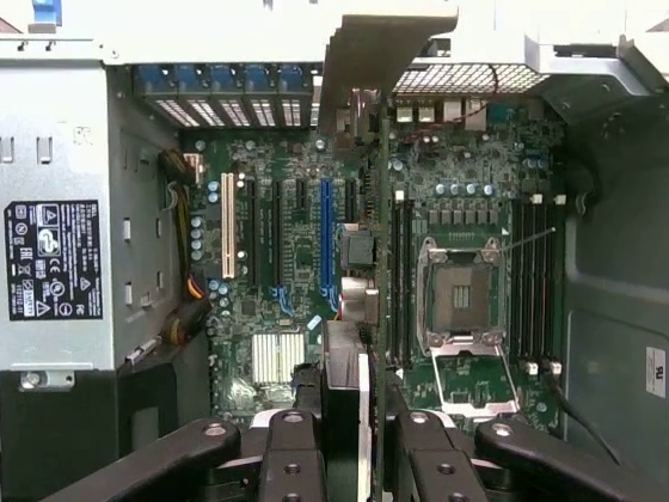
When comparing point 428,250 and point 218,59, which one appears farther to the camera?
point 428,250

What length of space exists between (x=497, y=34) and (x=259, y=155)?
0.686 ft

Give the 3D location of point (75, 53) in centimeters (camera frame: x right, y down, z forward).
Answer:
(-13.5, -10.3, 23.8)

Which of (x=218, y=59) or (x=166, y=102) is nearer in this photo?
(x=218, y=59)

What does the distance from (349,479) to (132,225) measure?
8.57 inches

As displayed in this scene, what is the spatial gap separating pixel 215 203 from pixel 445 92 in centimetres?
20.3

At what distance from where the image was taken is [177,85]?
0.916ft

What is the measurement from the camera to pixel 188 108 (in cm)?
31.4

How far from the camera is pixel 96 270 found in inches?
9.77

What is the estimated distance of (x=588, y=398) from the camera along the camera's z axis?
38.7cm

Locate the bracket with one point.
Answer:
[382, 57]

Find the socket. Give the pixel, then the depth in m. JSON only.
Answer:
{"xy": [461, 299], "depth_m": 0.408}

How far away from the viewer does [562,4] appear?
16.58 inches

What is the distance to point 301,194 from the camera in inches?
15.42

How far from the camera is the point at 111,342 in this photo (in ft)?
0.825

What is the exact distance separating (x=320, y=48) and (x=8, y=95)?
0.167 metres

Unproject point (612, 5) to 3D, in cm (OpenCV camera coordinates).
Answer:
(25.0, -22.1, 42.4)

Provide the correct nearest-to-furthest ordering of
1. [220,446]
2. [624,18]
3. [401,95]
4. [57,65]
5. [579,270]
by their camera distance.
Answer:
[220,446]
[57,65]
[401,95]
[579,270]
[624,18]

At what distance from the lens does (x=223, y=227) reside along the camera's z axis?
0.380 metres
